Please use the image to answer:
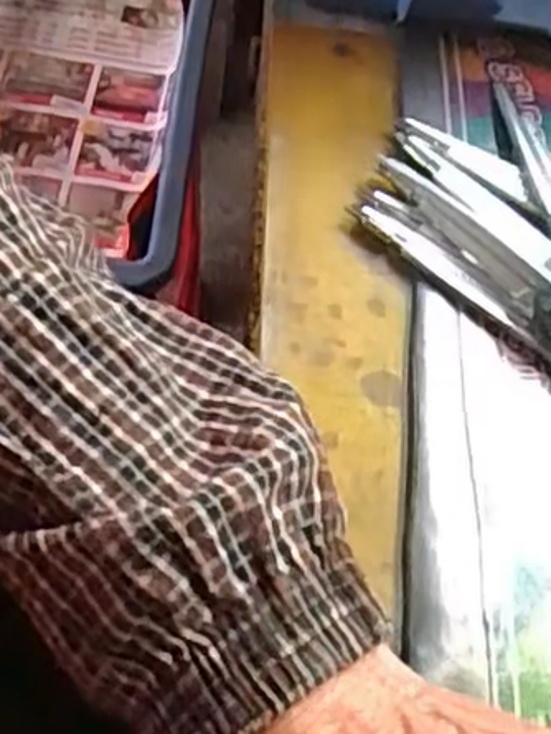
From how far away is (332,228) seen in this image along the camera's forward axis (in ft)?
1.244

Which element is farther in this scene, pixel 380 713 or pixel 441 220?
pixel 441 220

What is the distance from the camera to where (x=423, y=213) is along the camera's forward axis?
1.240ft

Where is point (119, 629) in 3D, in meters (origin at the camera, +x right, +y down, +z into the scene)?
(-0.038, 0.063, 0.251)

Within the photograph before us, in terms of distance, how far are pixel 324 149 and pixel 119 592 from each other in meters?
0.220

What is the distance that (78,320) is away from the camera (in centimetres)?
28.1

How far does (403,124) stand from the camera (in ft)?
1.319

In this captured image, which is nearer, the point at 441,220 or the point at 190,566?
the point at 190,566

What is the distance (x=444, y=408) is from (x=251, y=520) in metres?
0.113

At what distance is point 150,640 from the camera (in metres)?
0.252

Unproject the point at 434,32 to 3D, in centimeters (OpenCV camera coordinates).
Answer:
(6.9, -14.6, 42.9)

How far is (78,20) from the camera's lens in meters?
0.633

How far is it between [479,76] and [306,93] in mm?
76

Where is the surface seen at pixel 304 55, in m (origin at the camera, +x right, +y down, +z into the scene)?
(0.012, -0.135, 0.423)

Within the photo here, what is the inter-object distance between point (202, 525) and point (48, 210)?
124mm

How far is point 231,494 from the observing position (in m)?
0.252

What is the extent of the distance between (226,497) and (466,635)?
0.100 metres

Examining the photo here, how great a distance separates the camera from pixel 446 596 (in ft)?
1.028

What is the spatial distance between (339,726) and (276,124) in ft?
0.792

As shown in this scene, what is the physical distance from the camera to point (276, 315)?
357mm
